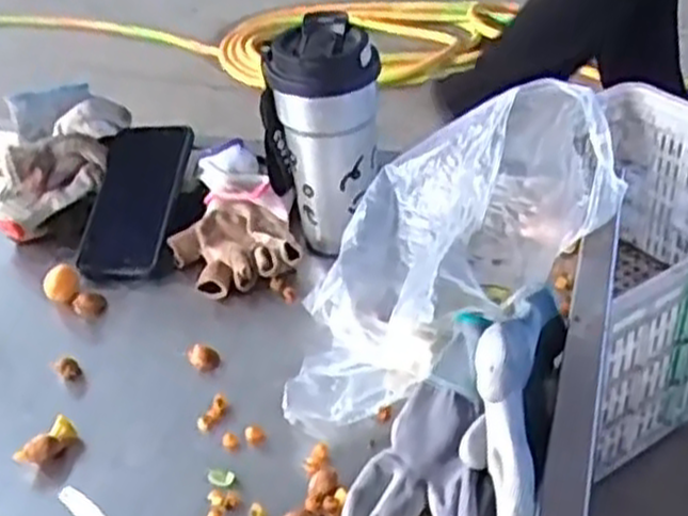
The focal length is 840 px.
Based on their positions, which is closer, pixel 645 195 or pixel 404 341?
pixel 404 341

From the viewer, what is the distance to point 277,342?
0.654 metres

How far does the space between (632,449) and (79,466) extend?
702 millimetres

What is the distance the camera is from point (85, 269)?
2.469 ft

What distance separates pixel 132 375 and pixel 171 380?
0.036 metres

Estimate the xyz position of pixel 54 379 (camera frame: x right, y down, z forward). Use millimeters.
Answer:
(-221, 93, 656)

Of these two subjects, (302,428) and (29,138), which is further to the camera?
(29,138)

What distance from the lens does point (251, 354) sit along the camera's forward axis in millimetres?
649

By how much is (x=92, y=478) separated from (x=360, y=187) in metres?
0.302

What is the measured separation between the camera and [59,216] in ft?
2.651

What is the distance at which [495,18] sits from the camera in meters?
2.095

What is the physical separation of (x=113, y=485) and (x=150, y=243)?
0.802ft

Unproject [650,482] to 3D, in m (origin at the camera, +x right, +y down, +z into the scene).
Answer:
(0.371, 0.272, 1.011)

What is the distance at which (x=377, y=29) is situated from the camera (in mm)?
2212

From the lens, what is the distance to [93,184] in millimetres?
799

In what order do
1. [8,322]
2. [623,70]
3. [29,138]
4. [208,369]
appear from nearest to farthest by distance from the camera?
[208,369], [8,322], [29,138], [623,70]

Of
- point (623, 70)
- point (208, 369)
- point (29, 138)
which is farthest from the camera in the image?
point (623, 70)

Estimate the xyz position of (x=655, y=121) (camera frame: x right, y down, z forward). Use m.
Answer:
(0.470, -0.207, 1.258)

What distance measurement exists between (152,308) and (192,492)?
8.16 inches

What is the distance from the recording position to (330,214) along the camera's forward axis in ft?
2.342

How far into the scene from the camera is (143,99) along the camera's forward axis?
197.1 centimetres

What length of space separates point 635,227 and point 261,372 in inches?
37.18

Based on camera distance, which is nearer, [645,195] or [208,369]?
[208,369]
